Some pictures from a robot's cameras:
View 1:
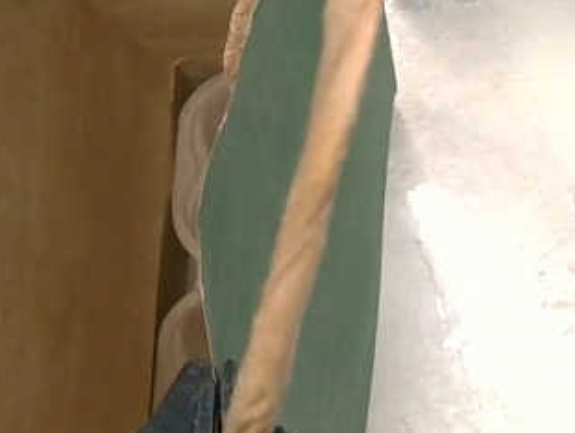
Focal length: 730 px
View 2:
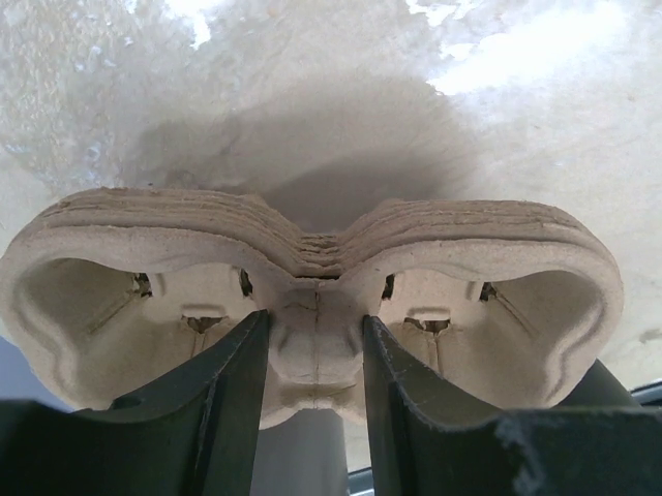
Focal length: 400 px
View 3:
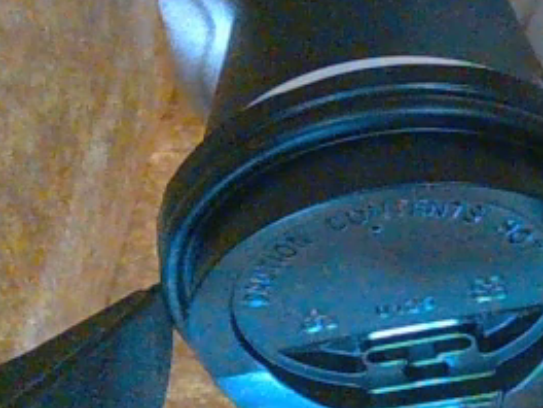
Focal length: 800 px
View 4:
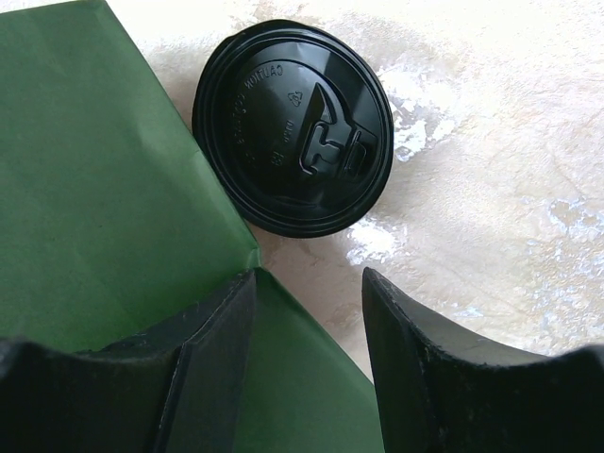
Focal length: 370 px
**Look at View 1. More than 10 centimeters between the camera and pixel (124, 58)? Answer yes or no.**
Yes

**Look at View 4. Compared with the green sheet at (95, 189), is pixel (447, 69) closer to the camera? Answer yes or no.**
No

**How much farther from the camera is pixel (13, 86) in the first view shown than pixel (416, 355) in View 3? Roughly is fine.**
11 centimeters

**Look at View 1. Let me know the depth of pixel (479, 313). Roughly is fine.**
Approximately 39 centimeters

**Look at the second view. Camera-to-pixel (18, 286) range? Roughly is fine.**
Approximately 13 centimeters

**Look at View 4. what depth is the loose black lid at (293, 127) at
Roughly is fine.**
Approximately 17 centimeters

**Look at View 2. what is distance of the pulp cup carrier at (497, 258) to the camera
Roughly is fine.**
Approximately 13 centimeters

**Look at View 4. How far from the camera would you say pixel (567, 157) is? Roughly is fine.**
Approximately 18 centimeters

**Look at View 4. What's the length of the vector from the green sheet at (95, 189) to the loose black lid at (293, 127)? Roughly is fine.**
Approximately 8 centimeters

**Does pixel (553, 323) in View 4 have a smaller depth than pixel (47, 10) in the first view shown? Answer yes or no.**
Yes

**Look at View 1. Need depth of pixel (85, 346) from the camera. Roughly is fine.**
Approximately 28 centimeters

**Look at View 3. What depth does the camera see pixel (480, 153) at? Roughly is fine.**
Approximately 11 centimeters

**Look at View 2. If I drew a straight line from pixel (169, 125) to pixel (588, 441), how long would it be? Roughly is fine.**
Approximately 20 centimeters

